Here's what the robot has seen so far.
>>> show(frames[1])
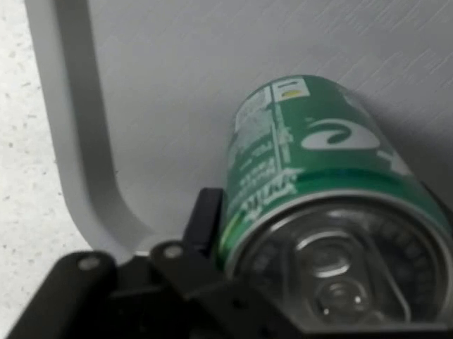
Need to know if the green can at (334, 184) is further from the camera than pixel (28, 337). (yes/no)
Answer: Yes
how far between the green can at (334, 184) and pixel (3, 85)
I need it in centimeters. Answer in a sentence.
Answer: distance from the green can at (334, 184) to pixel (3, 85) is roughly 16.5 centimetres
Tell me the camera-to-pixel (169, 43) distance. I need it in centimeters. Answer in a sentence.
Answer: The depth of pixel (169, 43) is 21.0 centimetres.
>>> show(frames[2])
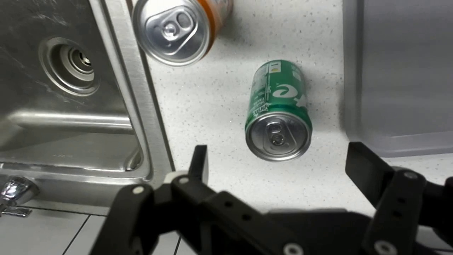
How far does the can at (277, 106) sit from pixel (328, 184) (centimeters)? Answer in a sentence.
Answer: Between pixel (328, 184) and the can at (277, 106), the distance is 23.2 centimetres.
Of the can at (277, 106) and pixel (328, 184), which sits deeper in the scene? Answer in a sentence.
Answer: Of the can at (277, 106) and pixel (328, 184), the more remote from the camera is pixel (328, 184).
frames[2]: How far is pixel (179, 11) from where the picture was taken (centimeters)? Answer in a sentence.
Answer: Pixel (179, 11) appears at a camera distance of 16.6 centimetres.
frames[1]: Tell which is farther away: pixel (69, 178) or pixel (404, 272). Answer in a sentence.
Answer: In terms of distance to the camera, between pixel (69, 178) and pixel (404, 272) the larger belongs to pixel (69, 178).
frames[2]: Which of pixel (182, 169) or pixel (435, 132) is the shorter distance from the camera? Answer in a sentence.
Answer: When pixel (182, 169) and pixel (435, 132) are compared by distance to the camera, the closer is pixel (435, 132).
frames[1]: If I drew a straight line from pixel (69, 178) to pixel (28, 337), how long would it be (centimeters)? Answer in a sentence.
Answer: In the real scene, pixel (69, 178) and pixel (28, 337) are separated by 13.7 centimetres, point to point.
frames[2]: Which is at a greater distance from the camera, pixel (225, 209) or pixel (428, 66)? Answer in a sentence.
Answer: Between pixel (225, 209) and pixel (428, 66), the one lying at greater depth is pixel (428, 66).
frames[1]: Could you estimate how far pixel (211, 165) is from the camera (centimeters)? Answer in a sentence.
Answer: Looking through the camera, pixel (211, 165) is about 23.2 centimetres away.
